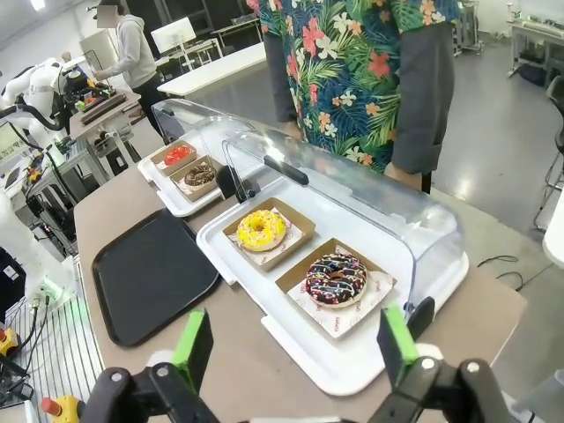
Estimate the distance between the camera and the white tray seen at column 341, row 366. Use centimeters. 39.6
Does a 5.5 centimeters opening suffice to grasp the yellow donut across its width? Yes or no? no
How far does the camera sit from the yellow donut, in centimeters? 60.6
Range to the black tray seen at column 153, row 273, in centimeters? 63.6
